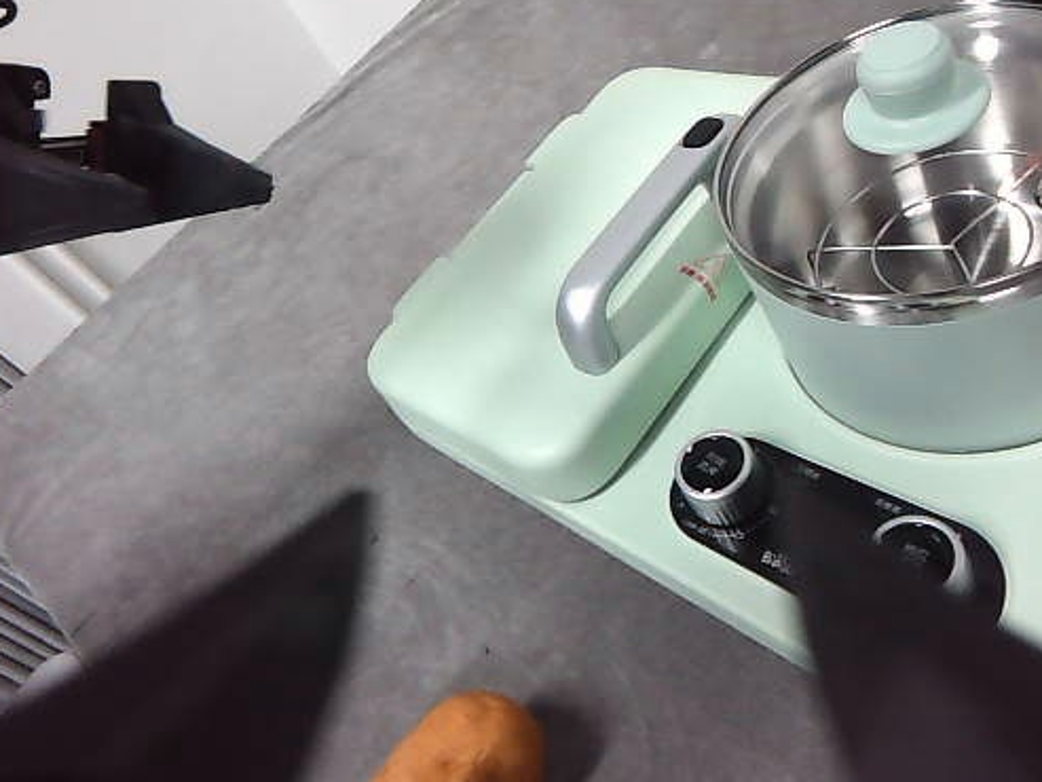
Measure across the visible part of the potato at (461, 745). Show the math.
Actual span: about 5.9 cm
Endpoints: (398, 745), (544, 745)
Apparent span = 544 - 398 = 146 px
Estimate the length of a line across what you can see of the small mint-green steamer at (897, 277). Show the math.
Actual span: about 16.7 cm
Endpoints: (797, 66), (979, 449)
Apparent span = sqrt((979 - 797)^2 + (449 - 66)^2) = 424 px
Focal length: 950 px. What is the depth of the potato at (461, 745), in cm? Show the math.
Distance = focal length * actual span / apparent span = 950 * 5.9 / 146 = 38.4 cm
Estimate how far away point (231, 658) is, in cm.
8.2
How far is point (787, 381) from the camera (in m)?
0.414
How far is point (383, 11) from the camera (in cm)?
142.6
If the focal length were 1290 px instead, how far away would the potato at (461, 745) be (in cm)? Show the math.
Distance = focal length * actual span / apparent span = 1290 * 5.9 / 146 = 52.1 cm
